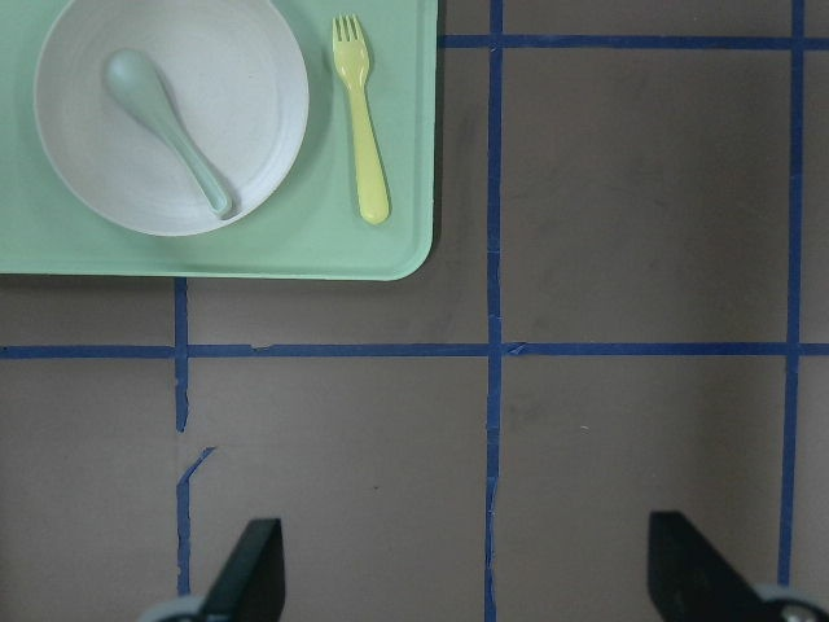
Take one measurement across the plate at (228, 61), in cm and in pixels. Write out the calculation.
True span ≈ 20.1 cm
Edges: (35, 117), (307, 117)
Apparent span = 307 − 35 = 272 px
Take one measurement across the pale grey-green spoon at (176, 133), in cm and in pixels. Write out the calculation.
True span ≈ 14.3 cm
Edges: (112, 54), (232, 203)
Apparent span = √((232 − 112)² + (203 − 54)²) = 191 px
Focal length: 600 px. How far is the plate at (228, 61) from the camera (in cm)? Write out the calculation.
Depth = focal length × true span / apparent span = 600 × 20.1 / 272 = 44.3 cm
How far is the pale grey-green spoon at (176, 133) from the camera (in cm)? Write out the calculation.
Depth = focal length × true span / apparent span = 600 × 14.3 / 191 = 44.9 cm
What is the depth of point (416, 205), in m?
0.465
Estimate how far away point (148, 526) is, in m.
0.479
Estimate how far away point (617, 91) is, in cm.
46.5
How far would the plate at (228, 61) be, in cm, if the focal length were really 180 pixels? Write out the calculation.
Depth = focal length × true span / apparent span = 180 × 20.1 / 272 = 13.3 cm
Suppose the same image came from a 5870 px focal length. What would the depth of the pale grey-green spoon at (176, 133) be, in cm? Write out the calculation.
Depth = focal length × true span / apparent span = 5870 × 14.3 / 191 = 439.5 cm
